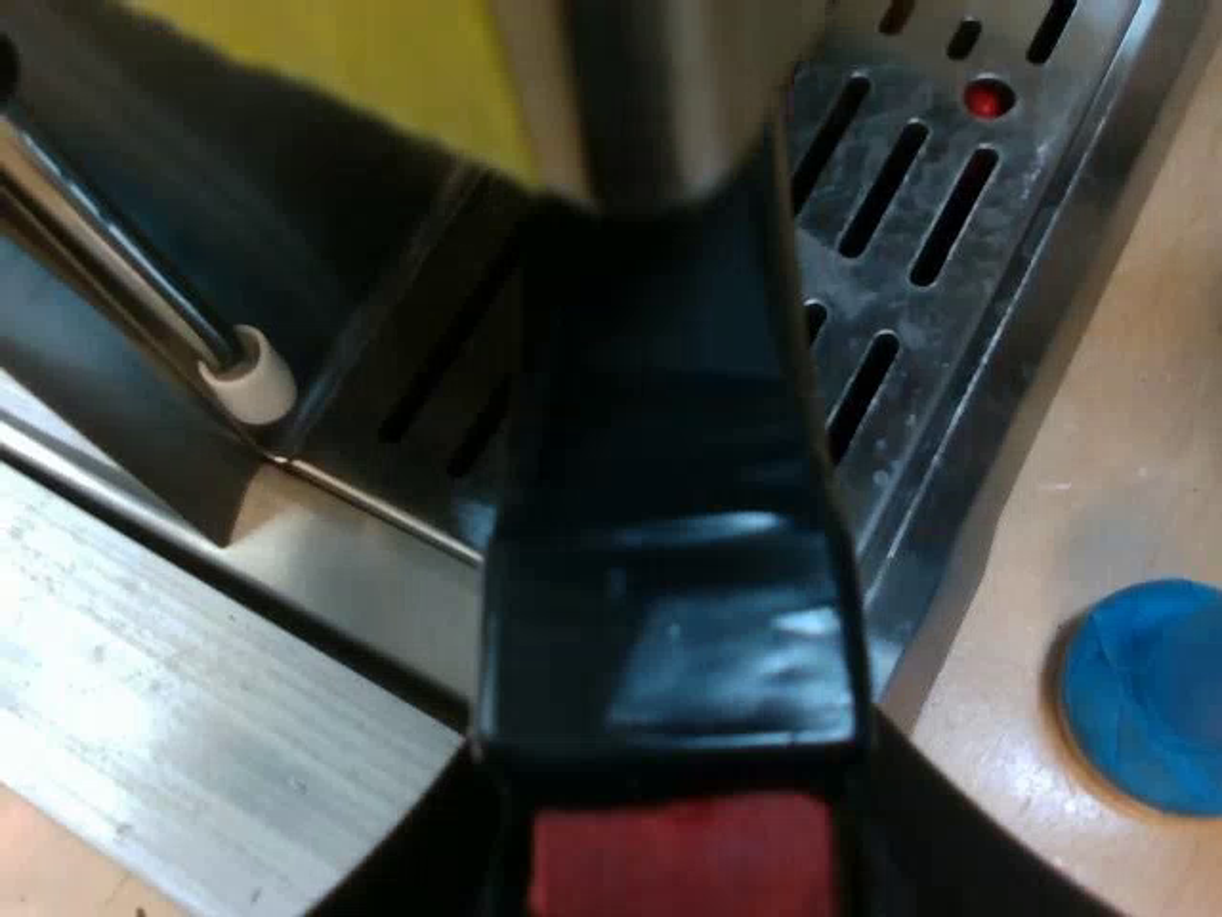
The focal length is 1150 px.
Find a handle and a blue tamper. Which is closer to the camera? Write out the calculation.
Handle: pixel (659, 574), depth: about 7.4 cm
Blue tamper: pixel (1146, 698), depth: about 23.6 cm
Depths: 7.4 < 23.6
Closer to the camera: handle
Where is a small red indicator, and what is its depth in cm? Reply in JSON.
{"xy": [986, 96], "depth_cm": 25.4}
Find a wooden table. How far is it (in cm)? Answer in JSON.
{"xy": [1089, 478], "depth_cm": 27.6}
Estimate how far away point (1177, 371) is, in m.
0.285
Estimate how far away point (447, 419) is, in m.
0.231
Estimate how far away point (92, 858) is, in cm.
26.2
